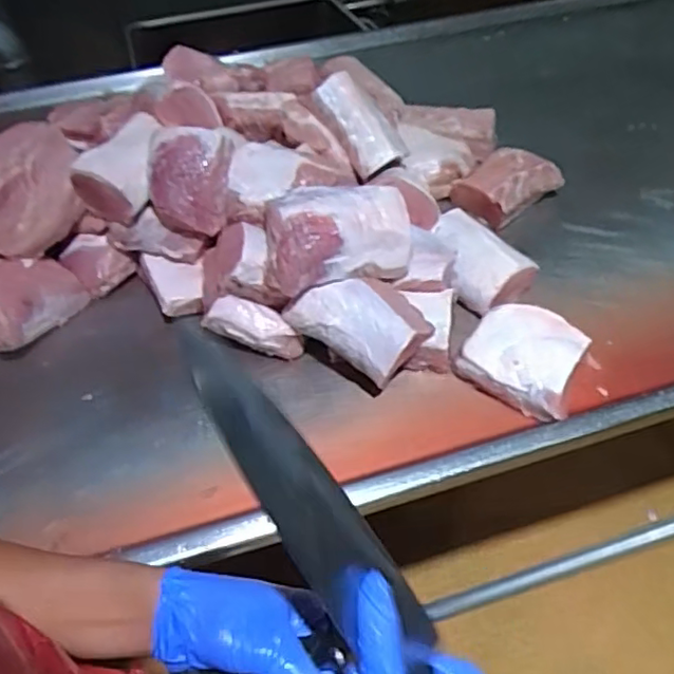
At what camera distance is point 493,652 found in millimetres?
1498

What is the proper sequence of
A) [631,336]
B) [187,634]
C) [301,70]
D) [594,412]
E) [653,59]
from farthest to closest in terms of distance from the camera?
[653,59] → [301,70] → [631,336] → [594,412] → [187,634]

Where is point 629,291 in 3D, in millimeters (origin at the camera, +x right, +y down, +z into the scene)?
(450, -71, 1022)

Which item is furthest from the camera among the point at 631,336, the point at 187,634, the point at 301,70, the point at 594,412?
the point at 301,70

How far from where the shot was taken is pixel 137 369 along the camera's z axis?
93.2cm

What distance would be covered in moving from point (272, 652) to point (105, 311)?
2.604 ft

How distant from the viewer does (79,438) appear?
0.866 metres

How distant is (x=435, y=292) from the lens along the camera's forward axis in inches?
36.54

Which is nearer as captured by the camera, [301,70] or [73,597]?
[73,597]

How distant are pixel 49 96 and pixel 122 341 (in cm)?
78.9

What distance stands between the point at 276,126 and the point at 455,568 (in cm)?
108.9

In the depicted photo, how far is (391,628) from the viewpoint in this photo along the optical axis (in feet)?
1.148

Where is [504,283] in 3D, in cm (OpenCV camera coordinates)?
(24.0, -7.7, 95.1)

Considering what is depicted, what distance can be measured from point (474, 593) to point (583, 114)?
4.189ft

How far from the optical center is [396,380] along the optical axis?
0.919m

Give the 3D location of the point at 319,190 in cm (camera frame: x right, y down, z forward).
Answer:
(-2.3, -19.2, 87.0)

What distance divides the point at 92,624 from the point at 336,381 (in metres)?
0.544

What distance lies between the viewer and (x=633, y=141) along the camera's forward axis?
1.339m

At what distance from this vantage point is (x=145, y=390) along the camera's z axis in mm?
902

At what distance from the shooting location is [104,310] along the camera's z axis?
106.7cm

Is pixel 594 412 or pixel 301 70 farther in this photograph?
pixel 301 70

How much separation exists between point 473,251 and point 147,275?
49.5 cm
